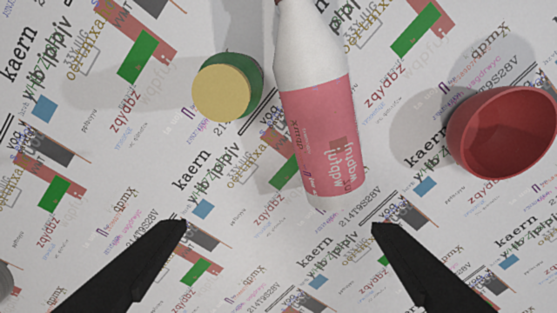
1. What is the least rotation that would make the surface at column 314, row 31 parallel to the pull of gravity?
61°.
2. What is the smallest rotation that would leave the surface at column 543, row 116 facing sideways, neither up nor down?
6°.
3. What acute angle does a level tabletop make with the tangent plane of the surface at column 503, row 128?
47°.
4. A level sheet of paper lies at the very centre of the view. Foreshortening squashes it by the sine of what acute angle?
69°.
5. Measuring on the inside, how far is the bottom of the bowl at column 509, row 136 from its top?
4.0 centimetres.
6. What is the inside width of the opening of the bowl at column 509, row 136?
8.1 centimetres.
